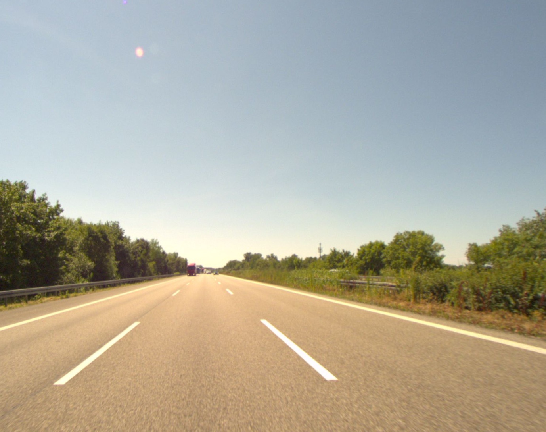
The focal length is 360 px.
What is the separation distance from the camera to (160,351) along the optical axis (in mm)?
6776

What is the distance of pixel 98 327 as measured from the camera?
963cm

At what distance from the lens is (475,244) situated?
157 feet

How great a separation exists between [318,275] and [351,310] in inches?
525

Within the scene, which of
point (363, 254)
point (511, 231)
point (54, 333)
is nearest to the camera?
point (54, 333)

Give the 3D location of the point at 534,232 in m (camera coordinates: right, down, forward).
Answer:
(28.38, 2.36, 47.18)

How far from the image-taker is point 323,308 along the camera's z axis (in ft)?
47.9

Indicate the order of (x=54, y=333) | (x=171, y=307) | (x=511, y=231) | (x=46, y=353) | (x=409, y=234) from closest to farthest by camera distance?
(x=46, y=353) → (x=54, y=333) → (x=171, y=307) → (x=511, y=231) → (x=409, y=234)

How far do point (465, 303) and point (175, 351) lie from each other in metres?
9.02

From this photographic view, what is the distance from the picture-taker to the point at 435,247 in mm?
61951

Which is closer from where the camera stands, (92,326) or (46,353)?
(46,353)

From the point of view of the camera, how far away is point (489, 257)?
46366 millimetres

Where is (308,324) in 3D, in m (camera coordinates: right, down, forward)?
(0.95, 3.15, 10.49)

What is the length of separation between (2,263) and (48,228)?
9236 millimetres

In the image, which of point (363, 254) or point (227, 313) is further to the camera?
point (363, 254)

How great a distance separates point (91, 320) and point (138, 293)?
14662 millimetres

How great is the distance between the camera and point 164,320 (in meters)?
11.2

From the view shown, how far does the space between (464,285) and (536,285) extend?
60.9 inches

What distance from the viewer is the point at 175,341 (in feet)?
25.8

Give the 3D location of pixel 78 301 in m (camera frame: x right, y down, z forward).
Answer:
(-11.18, 4.75, 18.54)

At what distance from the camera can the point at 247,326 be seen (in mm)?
10131

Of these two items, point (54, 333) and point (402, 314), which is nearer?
point (54, 333)

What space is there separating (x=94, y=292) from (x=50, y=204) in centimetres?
904
